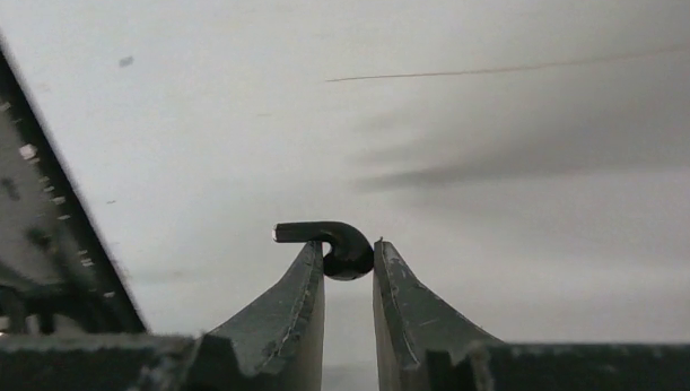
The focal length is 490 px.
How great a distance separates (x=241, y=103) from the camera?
0.508 ft

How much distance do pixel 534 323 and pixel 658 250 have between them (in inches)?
2.31

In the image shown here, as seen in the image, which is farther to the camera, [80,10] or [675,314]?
[675,314]

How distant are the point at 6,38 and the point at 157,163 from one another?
55mm

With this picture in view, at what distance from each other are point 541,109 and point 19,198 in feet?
0.595

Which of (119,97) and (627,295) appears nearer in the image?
(119,97)

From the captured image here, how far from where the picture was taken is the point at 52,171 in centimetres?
16.9

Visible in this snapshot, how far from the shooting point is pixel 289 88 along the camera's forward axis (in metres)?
0.152

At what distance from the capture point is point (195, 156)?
6.51 inches

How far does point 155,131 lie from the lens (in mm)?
160

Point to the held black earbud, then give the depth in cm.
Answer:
[312, 232], 14.4 cm

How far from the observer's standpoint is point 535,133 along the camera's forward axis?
0.161m

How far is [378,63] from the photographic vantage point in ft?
0.484

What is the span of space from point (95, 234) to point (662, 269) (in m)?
0.226

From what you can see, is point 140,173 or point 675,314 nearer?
point 140,173

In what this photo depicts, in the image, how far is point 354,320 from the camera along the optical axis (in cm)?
21.1

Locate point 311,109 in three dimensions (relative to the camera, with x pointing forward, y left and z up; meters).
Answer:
(0.156, 0.011, 0.028)

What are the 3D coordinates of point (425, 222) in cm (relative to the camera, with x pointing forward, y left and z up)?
(18.2, -3.0, -1.0)
